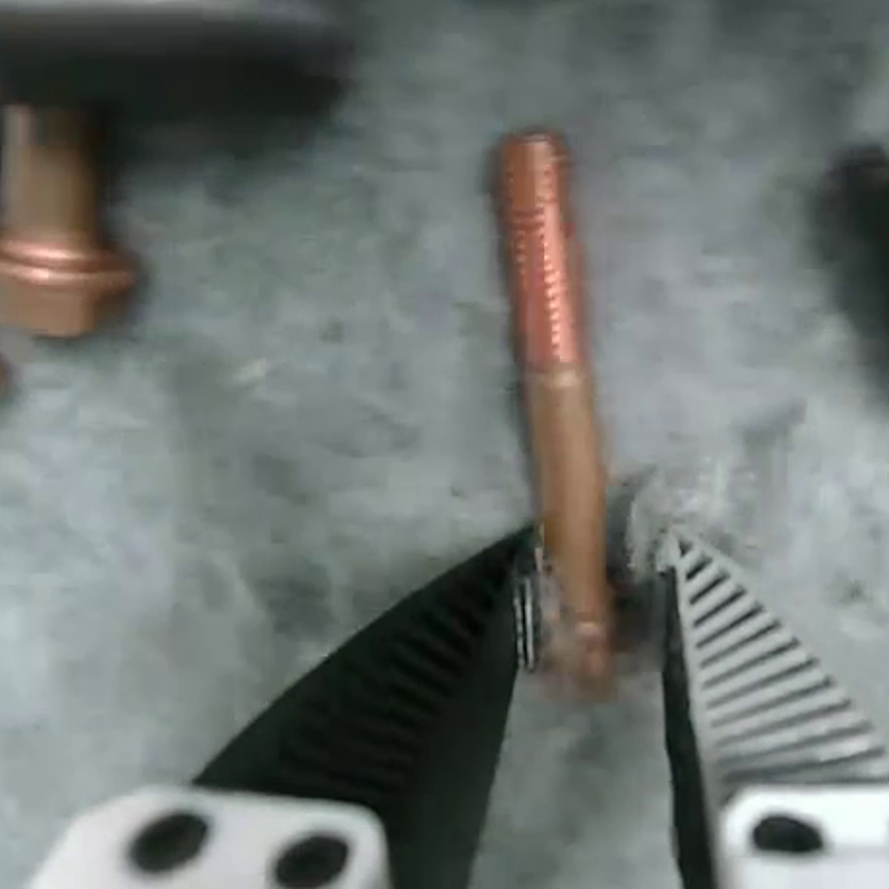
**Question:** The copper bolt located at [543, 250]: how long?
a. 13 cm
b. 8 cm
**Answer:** b

